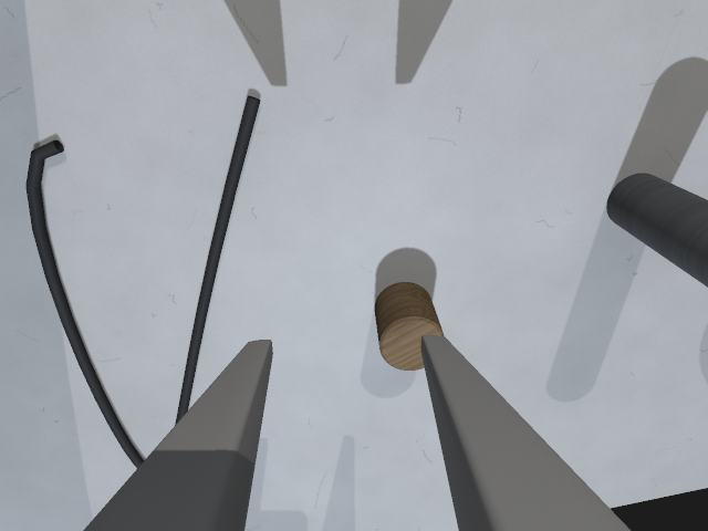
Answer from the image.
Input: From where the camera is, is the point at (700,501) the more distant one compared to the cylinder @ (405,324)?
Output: Yes
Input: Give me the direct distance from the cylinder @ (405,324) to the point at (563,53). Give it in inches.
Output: About 4.6 inches
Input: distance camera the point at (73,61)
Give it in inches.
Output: About 6.7 inches
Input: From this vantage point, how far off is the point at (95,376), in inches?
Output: About 9.0 inches
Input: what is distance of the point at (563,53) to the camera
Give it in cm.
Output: About 17.4 centimeters
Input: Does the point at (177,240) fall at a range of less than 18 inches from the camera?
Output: Yes
